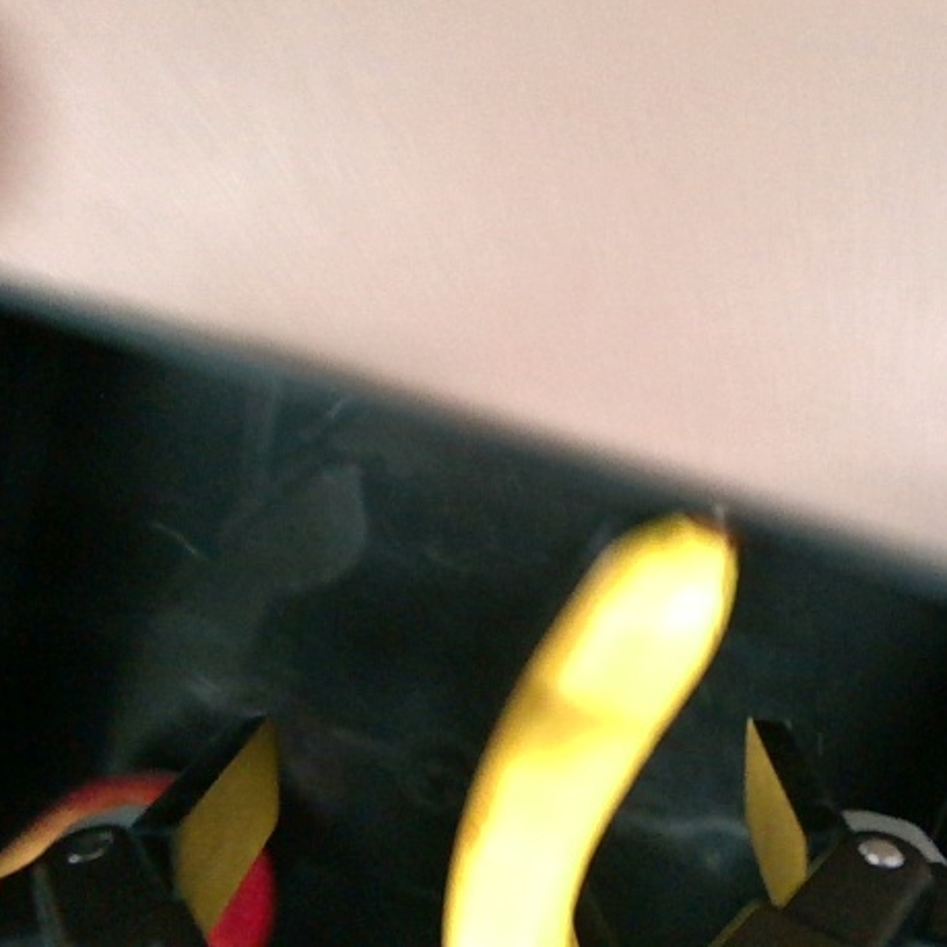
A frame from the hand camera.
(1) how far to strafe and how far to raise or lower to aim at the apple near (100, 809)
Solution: 11.2 cm to the left and 3.4 cm down.
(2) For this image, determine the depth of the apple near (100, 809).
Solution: 21.1 cm.
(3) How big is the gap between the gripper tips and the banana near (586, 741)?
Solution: 4.2 cm.
